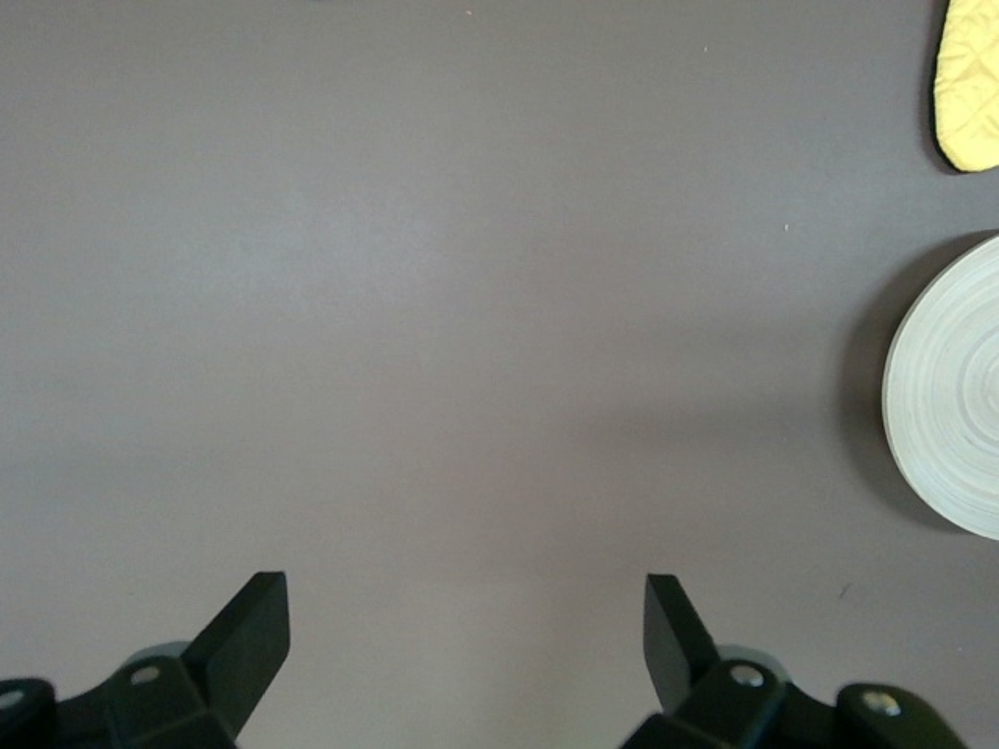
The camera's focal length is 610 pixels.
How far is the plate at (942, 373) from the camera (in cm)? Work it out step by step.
Physical size ~ 23.5 cm
Edges: (940, 273), (940, 514)
Apparent size = 514 - 273 = 241 px
Depth = focal length * physical size / apparent size = 610 * 23.5 / 241 = 59.5 cm
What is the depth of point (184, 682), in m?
0.104
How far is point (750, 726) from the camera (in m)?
0.092
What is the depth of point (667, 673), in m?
0.130
